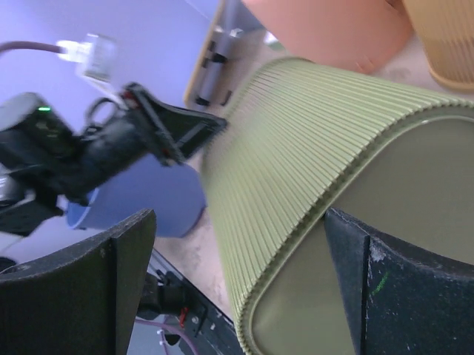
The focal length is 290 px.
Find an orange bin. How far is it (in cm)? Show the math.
Pixel: (351, 35)
Endpoints: (275, 36), (410, 36)
Size in pixels = 410 - 275 = 135 px
Actual size ≈ 21.9 cm
Depth = focal length × actual size / size in pixels = 290 × 21.9 / 135 = 47.0 cm
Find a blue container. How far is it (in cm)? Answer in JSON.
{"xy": [172, 191], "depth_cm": 67.2}
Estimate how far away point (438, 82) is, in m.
0.417
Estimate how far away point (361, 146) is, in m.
0.145
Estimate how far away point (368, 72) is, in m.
0.505
